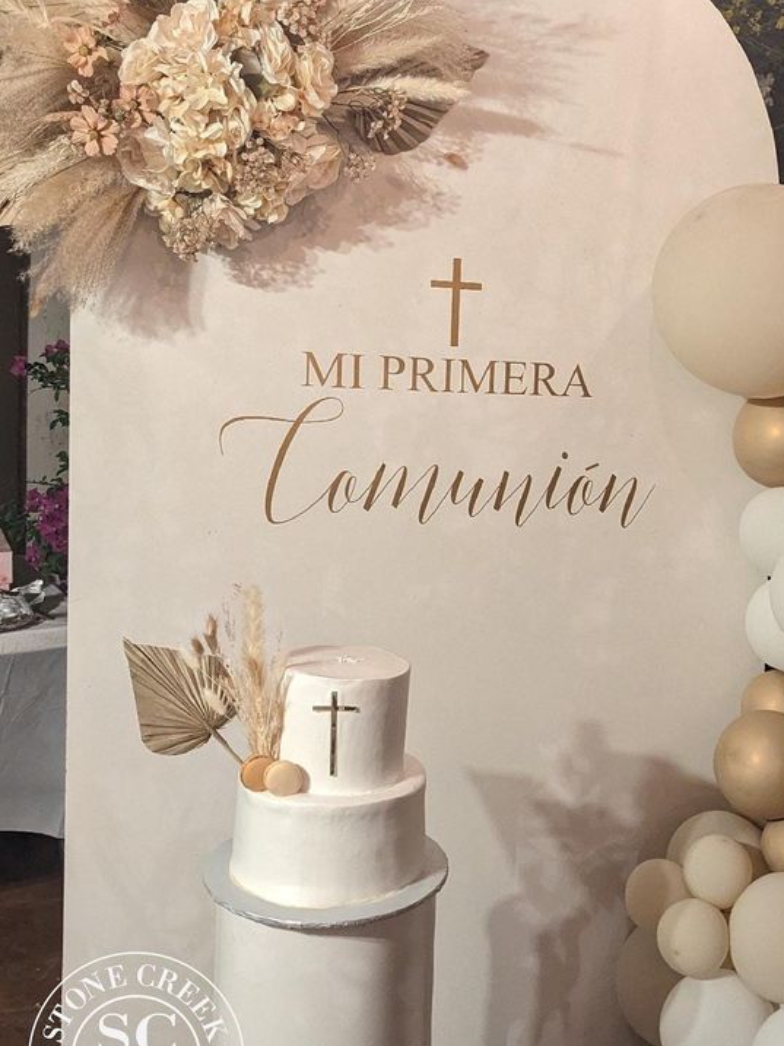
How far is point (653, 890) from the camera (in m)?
2.158
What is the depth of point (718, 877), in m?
2.055
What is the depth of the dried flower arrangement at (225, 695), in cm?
183.5
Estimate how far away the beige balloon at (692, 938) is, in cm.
202.5
